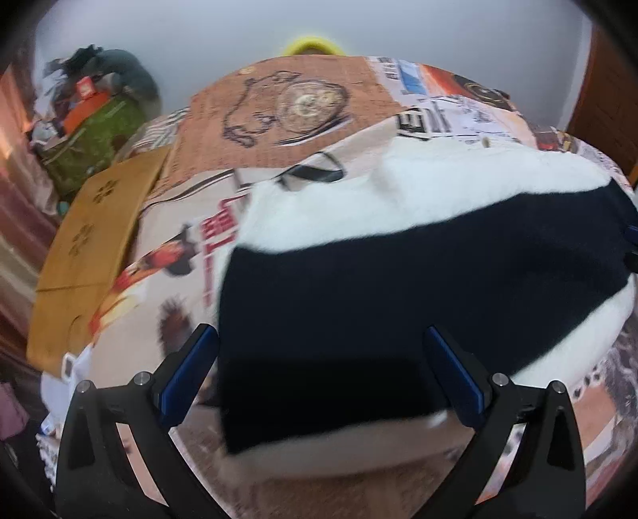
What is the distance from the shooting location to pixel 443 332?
3.51 inches

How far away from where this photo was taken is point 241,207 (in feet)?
0.76

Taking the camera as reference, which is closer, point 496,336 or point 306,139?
point 496,336

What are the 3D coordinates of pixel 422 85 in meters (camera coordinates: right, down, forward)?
(0.224, -0.376, 0.404)

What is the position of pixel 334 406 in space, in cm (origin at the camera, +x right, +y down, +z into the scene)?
(0.7, 6.9, 9.9)

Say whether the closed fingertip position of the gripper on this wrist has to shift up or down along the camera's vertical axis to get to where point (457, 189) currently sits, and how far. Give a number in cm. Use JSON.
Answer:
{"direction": "up", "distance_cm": 8.6}

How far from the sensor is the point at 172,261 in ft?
0.65

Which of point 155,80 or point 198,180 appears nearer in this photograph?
point 198,180

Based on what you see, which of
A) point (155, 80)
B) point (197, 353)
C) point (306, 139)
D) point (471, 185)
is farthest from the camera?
point (155, 80)

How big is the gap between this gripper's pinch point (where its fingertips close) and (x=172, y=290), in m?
0.13

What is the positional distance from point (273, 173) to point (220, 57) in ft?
3.79

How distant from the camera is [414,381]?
0.323 feet

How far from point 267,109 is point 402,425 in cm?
46.6

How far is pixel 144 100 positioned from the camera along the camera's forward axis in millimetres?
903

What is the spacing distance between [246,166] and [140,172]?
0.30 metres

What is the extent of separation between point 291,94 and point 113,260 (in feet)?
1.35

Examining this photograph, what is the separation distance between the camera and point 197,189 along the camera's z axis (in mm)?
285

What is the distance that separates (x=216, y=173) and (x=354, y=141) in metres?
0.19

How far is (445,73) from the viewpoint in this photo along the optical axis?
419 mm

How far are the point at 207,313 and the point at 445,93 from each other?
22.66 inches

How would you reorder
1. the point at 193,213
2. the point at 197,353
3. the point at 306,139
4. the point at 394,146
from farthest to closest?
the point at 306,139 > the point at 193,213 > the point at 394,146 > the point at 197,353

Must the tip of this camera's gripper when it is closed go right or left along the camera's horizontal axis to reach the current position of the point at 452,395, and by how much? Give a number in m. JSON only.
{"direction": "right", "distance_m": 0.048}

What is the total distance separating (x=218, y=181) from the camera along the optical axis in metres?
0.29

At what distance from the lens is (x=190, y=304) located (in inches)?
6.63

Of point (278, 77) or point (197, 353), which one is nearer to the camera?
point (197, 353)

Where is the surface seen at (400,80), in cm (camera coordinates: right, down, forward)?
(17.4, -38.5, 40.9)

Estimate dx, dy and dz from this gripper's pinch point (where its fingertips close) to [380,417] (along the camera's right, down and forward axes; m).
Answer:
(0.028, 0.040, -0.035)
